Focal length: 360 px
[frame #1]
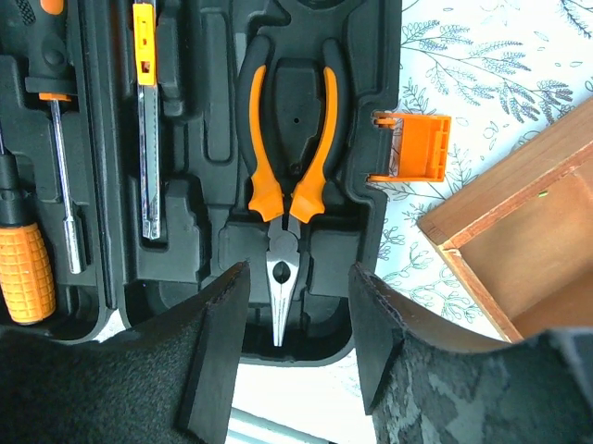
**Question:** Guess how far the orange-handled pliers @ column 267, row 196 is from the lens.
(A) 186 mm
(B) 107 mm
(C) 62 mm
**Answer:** (A)

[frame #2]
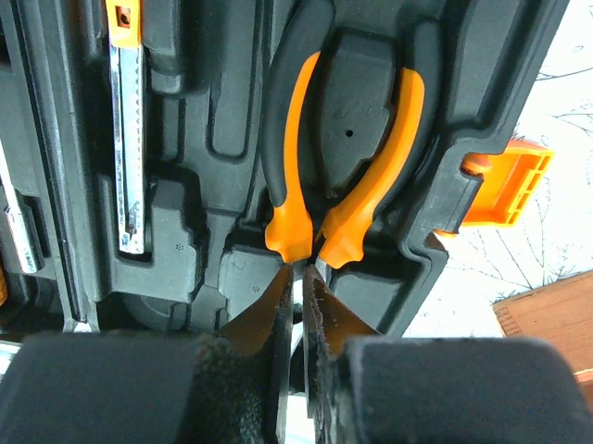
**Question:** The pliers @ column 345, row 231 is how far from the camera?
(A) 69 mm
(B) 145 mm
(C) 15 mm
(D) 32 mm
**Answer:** (B)

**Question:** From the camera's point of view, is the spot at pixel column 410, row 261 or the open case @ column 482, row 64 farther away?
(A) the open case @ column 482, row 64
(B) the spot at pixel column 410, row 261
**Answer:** (B)

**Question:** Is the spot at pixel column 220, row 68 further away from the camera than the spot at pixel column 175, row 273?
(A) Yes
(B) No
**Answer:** (B)

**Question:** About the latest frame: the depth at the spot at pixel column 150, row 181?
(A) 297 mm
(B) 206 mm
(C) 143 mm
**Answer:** (C)

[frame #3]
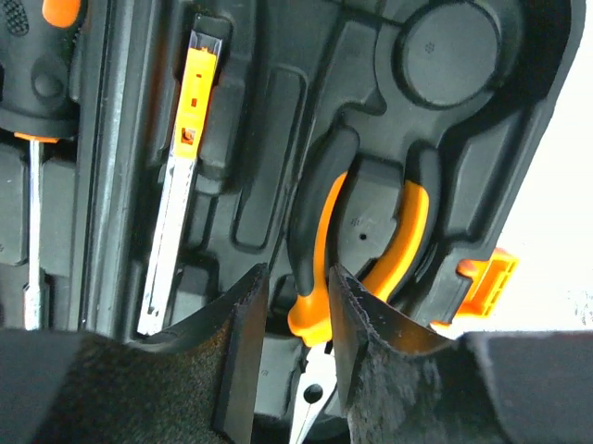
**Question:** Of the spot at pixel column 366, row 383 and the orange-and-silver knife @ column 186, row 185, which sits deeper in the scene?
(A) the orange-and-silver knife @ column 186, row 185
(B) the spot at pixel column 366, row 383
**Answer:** (A)

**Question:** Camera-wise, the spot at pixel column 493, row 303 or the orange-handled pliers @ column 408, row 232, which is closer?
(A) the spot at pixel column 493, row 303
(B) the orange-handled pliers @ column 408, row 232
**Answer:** (B)

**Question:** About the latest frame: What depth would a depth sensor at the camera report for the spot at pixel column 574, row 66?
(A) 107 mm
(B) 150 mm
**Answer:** (B)

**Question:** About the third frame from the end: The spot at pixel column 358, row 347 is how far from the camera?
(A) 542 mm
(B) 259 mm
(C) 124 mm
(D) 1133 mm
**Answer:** (C)

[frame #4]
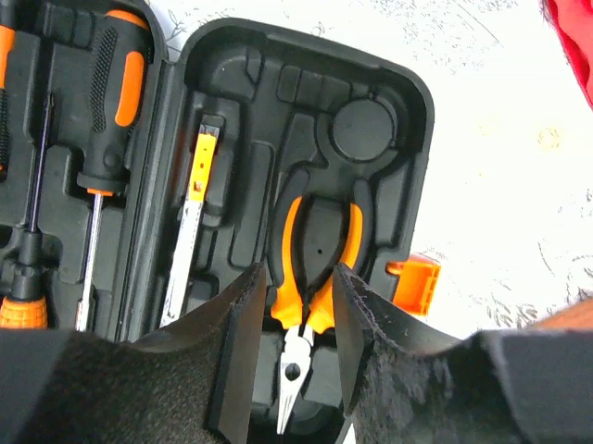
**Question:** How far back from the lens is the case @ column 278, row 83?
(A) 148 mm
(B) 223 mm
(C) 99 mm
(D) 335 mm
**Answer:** (B)

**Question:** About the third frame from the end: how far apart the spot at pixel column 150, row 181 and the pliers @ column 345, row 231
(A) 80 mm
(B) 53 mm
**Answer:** (A)

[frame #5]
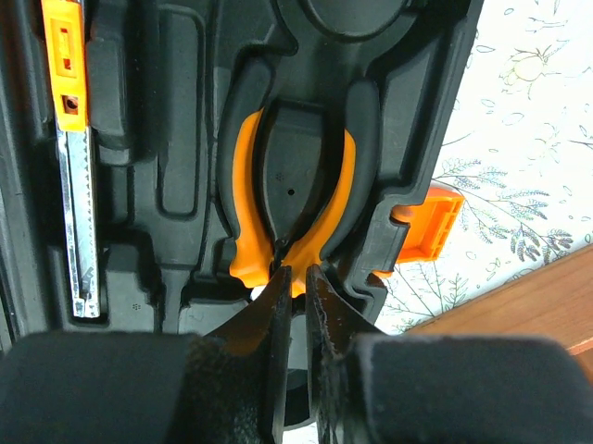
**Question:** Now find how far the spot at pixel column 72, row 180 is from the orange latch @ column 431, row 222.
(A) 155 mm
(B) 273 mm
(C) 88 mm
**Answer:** (A)

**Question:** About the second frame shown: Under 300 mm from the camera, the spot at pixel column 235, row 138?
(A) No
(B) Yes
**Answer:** (B)

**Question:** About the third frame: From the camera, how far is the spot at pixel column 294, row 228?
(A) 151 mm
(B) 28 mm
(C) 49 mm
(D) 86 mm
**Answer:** (A)

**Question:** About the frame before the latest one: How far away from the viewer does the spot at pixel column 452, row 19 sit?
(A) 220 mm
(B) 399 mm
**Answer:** (A)

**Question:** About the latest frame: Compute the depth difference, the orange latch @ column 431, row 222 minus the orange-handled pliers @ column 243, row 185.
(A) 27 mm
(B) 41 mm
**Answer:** (B)

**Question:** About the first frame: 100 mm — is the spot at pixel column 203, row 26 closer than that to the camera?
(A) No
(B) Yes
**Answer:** (A)

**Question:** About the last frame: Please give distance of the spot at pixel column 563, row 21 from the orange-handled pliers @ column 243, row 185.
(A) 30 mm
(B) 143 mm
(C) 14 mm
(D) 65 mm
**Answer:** (B)

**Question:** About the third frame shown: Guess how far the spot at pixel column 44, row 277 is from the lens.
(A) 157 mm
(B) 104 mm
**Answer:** (A)

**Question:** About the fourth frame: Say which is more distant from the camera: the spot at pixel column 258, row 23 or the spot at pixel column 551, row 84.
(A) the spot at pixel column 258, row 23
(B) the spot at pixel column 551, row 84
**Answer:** (B)

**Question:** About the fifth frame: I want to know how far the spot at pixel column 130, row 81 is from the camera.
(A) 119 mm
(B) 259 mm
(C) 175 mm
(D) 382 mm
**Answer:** (A)

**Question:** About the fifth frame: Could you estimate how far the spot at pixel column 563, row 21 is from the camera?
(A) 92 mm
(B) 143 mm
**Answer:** (B)

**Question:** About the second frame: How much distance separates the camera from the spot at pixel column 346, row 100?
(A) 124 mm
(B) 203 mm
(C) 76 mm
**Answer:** (A)

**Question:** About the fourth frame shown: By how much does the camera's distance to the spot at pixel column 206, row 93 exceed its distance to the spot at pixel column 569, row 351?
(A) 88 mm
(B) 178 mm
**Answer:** (B)

